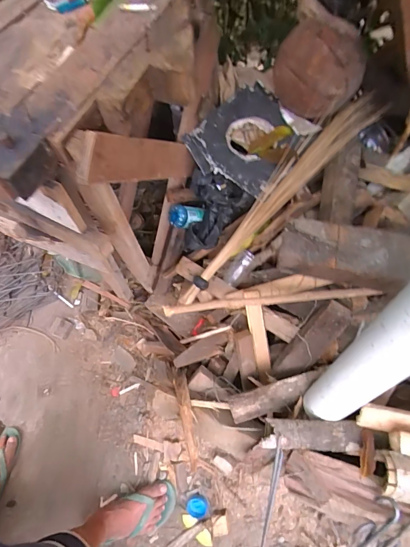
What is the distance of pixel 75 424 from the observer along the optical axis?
109.6 cm

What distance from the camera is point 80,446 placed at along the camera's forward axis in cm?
107.2

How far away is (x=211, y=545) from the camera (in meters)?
0.94

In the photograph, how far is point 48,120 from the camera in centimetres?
53.0

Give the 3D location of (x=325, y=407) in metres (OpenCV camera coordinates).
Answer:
(0.253, 0.282, 0.715)

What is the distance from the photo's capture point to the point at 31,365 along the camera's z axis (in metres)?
1.19

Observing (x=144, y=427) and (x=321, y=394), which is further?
(x=144, y=427)

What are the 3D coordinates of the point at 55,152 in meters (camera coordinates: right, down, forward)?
(-0.237, -0.191, 0.539)

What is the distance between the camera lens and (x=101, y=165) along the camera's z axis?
22.89 inches

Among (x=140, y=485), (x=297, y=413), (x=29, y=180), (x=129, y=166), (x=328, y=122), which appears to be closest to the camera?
(x=29, y=180)

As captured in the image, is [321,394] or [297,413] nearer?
[321,394]

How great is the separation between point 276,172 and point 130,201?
44.3cm

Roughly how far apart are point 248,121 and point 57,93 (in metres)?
0.54

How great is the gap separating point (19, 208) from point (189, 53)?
440 millimetres

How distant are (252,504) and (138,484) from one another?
1.090 ft

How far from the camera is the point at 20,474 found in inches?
41.00

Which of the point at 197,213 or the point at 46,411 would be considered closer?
the point at 197,213

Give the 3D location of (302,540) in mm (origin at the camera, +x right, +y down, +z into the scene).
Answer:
(257, 703, 895)

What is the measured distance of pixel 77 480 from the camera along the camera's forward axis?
1.04 metres

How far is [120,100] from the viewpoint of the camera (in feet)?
1.87

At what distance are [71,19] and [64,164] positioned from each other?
441 millimetres

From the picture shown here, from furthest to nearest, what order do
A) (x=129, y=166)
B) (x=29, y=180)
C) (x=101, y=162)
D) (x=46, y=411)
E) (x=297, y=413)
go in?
(x=46, y=411)
(x=297, y=413)
(x=129, y=166)
(x=101, y=162)
(x=29, y=180)

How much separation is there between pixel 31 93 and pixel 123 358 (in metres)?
0.81
